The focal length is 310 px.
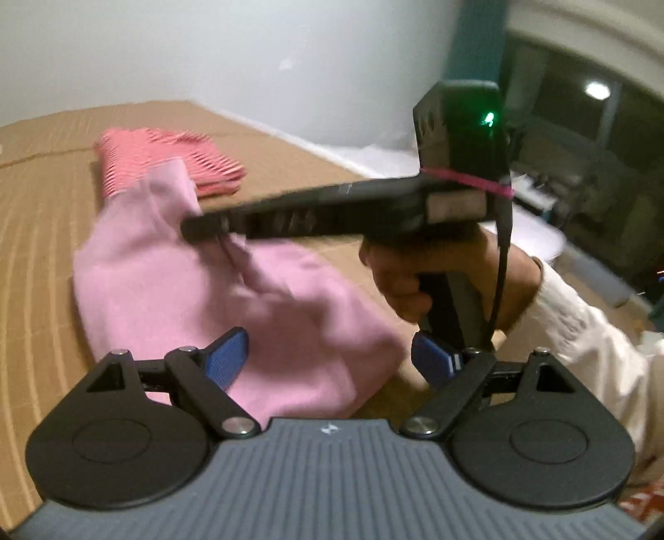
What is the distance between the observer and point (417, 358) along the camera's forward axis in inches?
5.30

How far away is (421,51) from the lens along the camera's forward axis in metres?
2.373

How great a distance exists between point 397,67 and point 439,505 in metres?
2.917

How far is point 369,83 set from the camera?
223.7 centimetres

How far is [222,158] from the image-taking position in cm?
46.7

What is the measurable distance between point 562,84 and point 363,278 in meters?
3.689

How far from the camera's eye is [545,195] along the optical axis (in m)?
2.422

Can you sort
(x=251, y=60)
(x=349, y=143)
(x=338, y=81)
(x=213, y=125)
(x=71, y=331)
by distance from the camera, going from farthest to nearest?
(x=349, y=143)
(x=338, y=81)
(x=251, y=60)
(x=213, y=125)
(x=71, y=331)

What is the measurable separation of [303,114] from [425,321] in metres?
2.131

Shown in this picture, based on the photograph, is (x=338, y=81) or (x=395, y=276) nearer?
(x=395, y=276)

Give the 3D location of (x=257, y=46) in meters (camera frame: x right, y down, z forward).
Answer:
(-0.440, -1.284, 1.499)

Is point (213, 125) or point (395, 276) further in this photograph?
point (213, 125)

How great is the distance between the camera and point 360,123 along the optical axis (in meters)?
2.422

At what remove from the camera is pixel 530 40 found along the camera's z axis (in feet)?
7.407

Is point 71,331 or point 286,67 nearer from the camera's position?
point 71,331

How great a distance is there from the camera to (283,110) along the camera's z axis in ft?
6.199

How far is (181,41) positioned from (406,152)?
7.811 feet

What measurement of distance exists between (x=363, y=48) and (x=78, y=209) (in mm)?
2364

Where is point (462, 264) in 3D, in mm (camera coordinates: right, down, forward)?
(77, 1, 171)

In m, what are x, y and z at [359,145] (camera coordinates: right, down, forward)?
(0.244, -1.011, 2.562)

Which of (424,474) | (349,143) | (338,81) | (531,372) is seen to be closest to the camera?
(424,474)

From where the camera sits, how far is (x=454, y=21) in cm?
239.1

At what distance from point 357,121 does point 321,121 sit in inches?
15.70
